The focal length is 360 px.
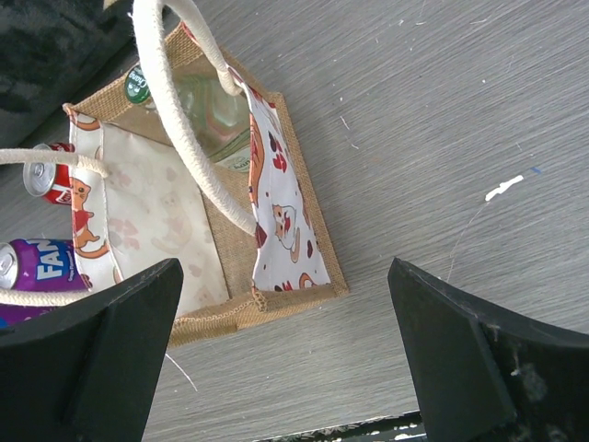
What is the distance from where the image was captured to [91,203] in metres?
0.296

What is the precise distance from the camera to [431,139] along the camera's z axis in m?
0.314

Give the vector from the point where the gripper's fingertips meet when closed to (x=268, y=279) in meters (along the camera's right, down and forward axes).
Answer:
(-0.010, 0.014, 0.065)

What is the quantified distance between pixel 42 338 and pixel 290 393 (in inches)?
12.60

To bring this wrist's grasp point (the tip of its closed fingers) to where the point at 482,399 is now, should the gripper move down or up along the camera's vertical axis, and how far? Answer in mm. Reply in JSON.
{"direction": "down", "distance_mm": 21}

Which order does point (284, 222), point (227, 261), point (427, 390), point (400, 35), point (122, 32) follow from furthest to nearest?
point (122, 32) → point (227, 261) → point (400, 35) → point (284, 222) → point (427, 390)

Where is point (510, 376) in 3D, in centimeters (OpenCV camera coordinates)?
(4.3, 2.9, 7.0)

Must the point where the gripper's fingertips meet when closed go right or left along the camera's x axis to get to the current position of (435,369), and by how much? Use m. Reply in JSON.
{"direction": "right", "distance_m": 0.045}

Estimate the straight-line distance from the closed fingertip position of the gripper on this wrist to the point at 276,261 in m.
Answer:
0.079

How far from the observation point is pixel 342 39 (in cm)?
35.8

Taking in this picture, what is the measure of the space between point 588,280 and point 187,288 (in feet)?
1.066

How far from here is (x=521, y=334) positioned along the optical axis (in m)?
0.072

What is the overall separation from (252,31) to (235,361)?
14.30 inches

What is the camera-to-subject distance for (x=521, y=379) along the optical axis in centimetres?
6.6

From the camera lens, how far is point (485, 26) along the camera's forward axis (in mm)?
302

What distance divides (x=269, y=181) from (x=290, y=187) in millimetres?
36

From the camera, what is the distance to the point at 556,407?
60mm

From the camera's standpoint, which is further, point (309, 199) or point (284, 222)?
point (309, 199)

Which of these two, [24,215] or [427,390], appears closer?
[427,390]

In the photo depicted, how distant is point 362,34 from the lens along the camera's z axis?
13.75 inches

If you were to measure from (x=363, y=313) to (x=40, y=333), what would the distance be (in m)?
0.286

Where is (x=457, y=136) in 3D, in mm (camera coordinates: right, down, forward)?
(143, -75, 305)

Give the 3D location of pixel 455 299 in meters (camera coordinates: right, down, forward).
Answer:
(0.046, 0.020, 0.099)

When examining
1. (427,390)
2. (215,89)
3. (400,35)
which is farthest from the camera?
(400,35)

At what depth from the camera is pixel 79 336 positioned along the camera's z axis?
0.078 meters

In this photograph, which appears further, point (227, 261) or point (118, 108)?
point (227, 261)

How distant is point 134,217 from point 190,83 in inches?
5.25
